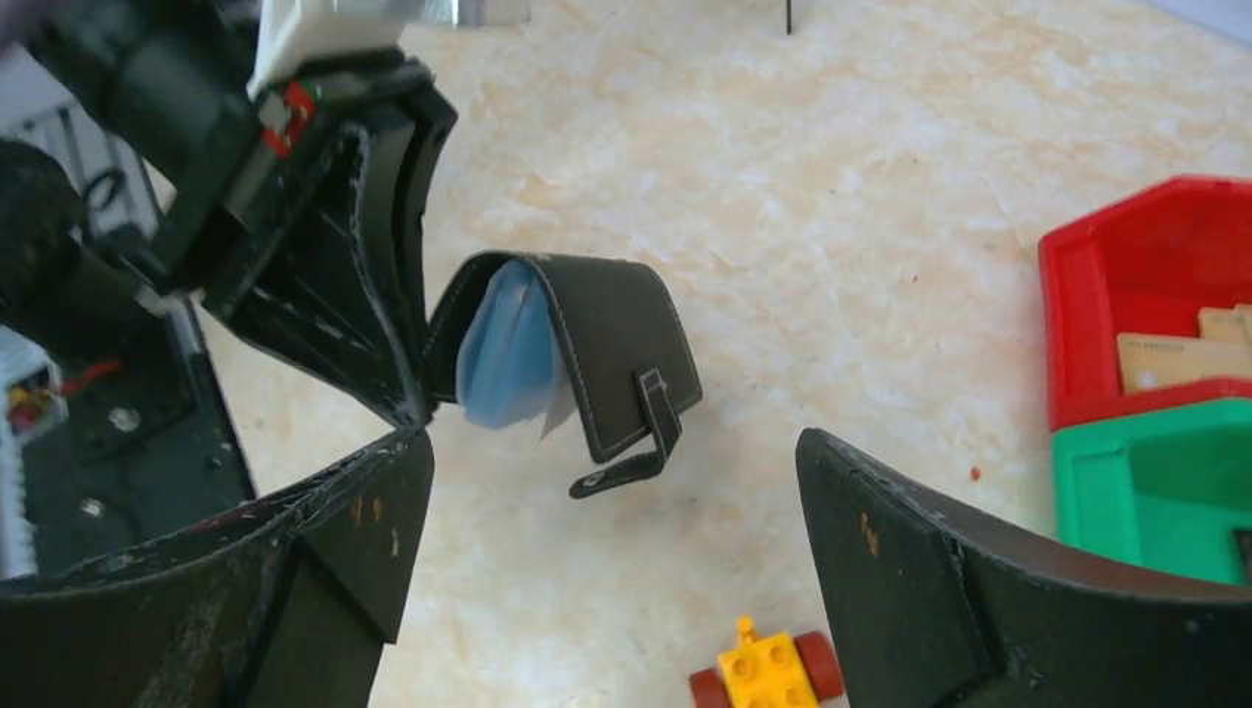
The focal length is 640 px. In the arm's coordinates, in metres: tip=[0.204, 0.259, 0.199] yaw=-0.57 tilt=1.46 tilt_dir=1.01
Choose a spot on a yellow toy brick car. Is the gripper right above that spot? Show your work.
Yellow toy brick car: pixel (761, 671)
Spot straight below the gripper: (660, 617)
Error right in the image: about 0.042 m
Error up in the image: about -0.029 m
Image right, in the arm's axes = (cos(yaw), sin(yaw)) = (cos(-0.57), sin(-0.57)) = (0.842, -0.540)
Image up, in the arm's axes = (-sin(yaw), cos(yaw)) = (0.540, 0.842)
Move = error right * image right + error up * image up = 0.042 * (0.842, -0.540) + (-0.029) * (0.540, 0.842) = (0.020, -0.047) m
Goal = tip + move = (0.204, 0.259) + (0.020, -0.047) = (0.224, 0.212) m
Length of the move = sqrt(0.020^2 + (-0.047)^2) = 0.051 m
Lined up (within 0.02 m)? 0.051 >= 0.02, so no
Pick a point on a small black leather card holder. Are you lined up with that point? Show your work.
Small black leather card holder: pixel (604, 332)
Spot straight below the gripper: (660, 617)
Error right in the image: about -0.010 m
Error up in the image: about 0.075 m
Image right, in the arm's axes = (cos(yaw), sin(yaw)) = (cos(-0.57), sin(-0.57)) = (0.842, -0.540)
Image up, in the arm's axes = (-sin(yaw), cos(yaw)) = (0.540, 0.842)
Move = error right * image right + error up * image up = -0.010 * (0.842, -0.540) + 0.075 * (0.540, 0.842) = (0.032, 0.069) m
Goal = tip + move = (0.204, 0.259) + (0.032, 0.069) = (0.236, 0.328) m
Length of the move = sqrt(0.032^2 + 0.069^2) = 0.076 m
Lined up (within 0.02 m)? 0.076 >= 0.02, so no
